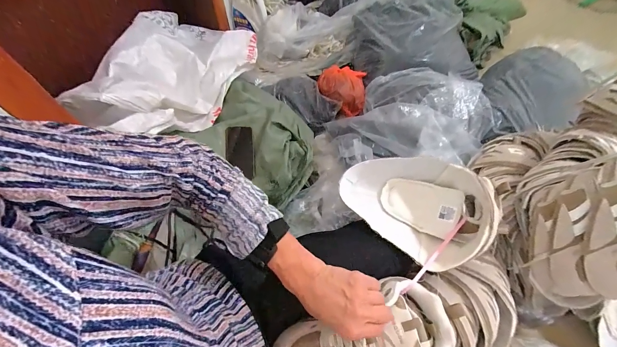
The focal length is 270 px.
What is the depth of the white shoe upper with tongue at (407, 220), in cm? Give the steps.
Opposite edges: (341, 199), (497, 199)
Real span ≈ 25.4 cm
Apparent span = 497 - 341 = 156 px
Distance from the camera = focal length · real span / apparent span = 270 · 25.4 / 156 = 44.0 cm
